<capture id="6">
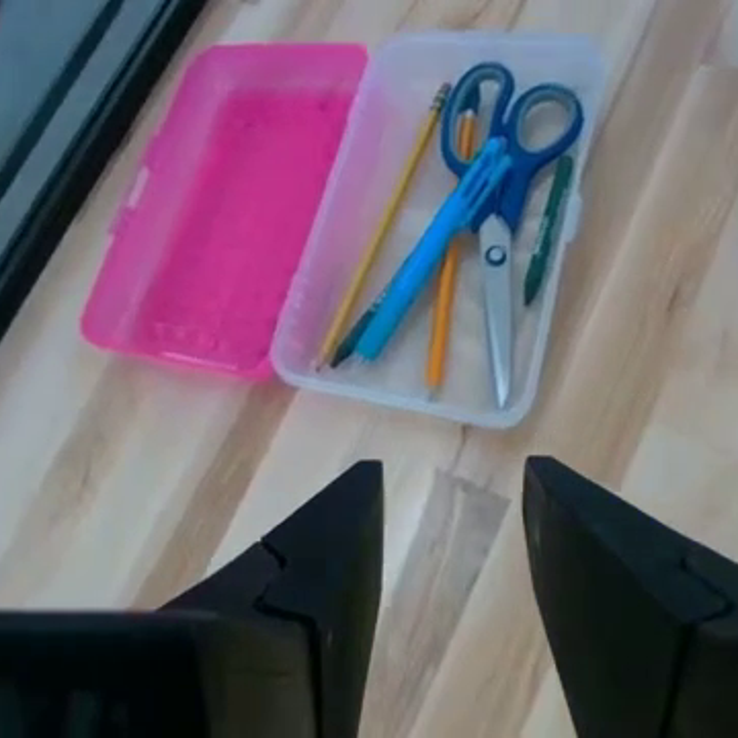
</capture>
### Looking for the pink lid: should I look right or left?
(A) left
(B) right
A

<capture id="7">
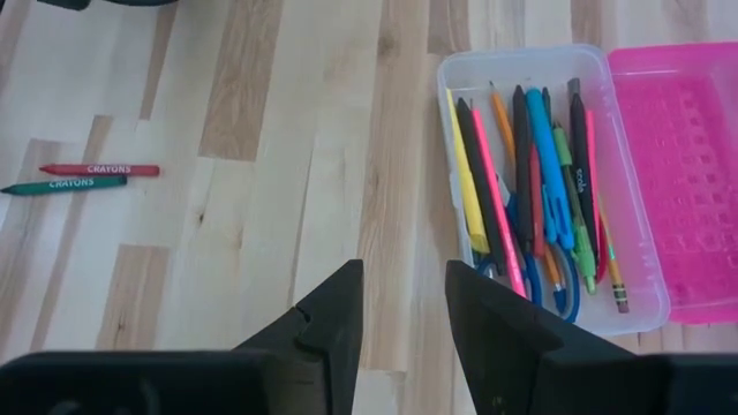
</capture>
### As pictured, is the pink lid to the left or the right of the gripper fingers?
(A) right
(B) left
A

